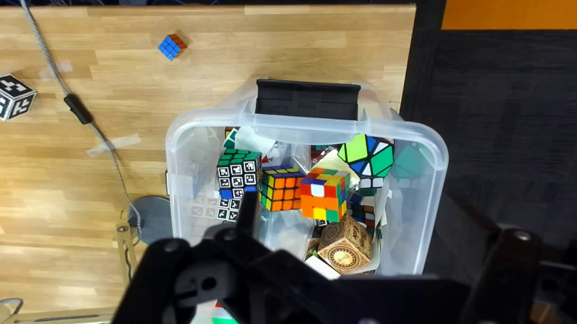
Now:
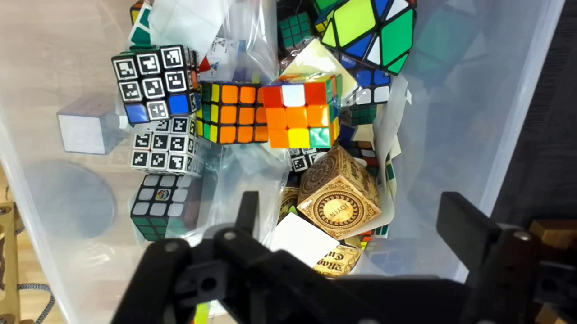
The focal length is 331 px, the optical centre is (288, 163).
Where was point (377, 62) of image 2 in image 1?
[369, 174]
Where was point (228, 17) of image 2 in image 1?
[281, 134]
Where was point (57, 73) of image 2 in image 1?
[194, 181]
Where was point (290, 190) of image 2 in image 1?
[314, 240]
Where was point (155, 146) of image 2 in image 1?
[232, 206]
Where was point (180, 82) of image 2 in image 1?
[252, 179]
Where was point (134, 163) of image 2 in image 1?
[219, 216]
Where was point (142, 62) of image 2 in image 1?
[233, 169]
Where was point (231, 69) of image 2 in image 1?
[281, 159]
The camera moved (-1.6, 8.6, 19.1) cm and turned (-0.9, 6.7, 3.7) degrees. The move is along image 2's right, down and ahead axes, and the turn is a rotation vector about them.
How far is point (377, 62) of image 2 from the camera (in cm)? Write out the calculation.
In image 1: (369, 174)
Lens distortion: small
With the camera's turn undone = (369, 174) rotated by (0.9, -6.7, -3.7) degrees = (329, 165)
Parallax in y = 165 - 62 = 103 px
Pixels from centre = 165 - 163 = 2 px
Depth = (focal length * move down - pixels from centre * move ahead) / parallax = (331 * 8.6 - 2 * 19.1) / 103 = (2846.6 - 38.2) / 103 = 2808.4 / 103 = 27.3 cm
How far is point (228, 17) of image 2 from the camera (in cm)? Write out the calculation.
In image 1: (281, 134)
Lens distortion: small
With the camera's turn undone = (281, 134) rotated by (0.9, -6.7, -3.7) degrees = (240, 130)
Parallax in y = 130 - 17 = 113 px
Pixels from centre = 130 - 163 = -33 px
Depth = (focal length * move down - pixels from centre * move ahead) / parallax = (331 * 8.6 - (-33) * 19.1) / 113 = (2846.6 - (-630.3)) / 113 = 3476.9 / 113 = 30.8 cm
